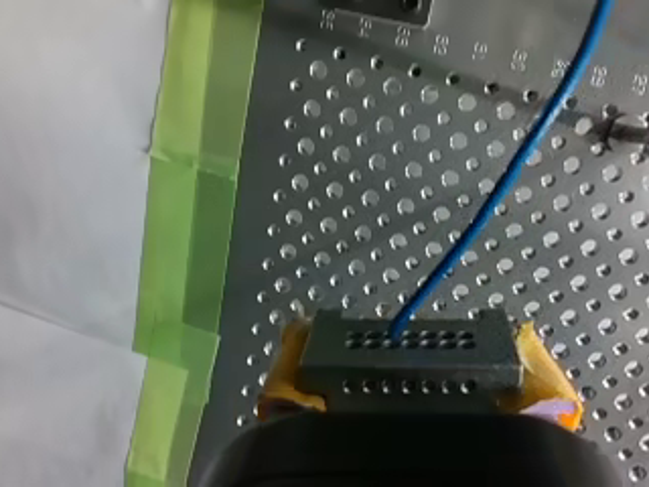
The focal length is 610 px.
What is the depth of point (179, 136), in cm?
33.6
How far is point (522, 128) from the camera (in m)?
0.31
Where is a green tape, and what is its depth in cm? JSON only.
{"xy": [211, 29], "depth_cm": 32.1}
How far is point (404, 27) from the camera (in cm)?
30.9
